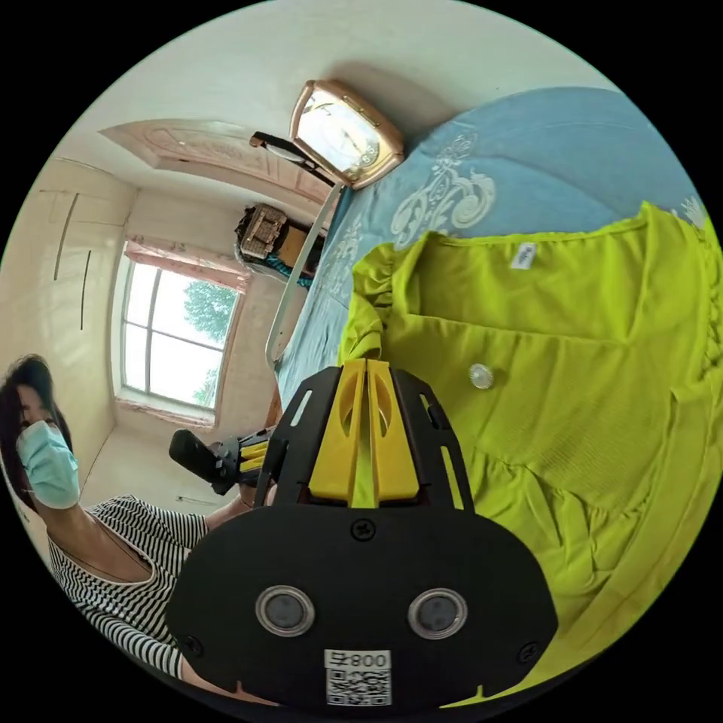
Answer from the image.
Prompt: Which is farther out, the spot at pixel (337, 242) or the spot at pixel (177, 420)?
Response: Looking at the spot at pixel (337, 242) and the spot at pixel (177, 420), the one further back is the spot at pixel (177, 420).

Prompt: Which is farther out, the spot at pixel (551, 376) or the spot at pixel (210, 366)?
Response: Looking at the spot at pixel (551, 376) and the spot at pixel (210, 366), the one further back is the spot at pixel (210, 366).

Prompt: Distance of the spot at pixel (195, 416) from the lens?
Response: The spot at pixel (195, 416) sits 336 centimeters from the camera.

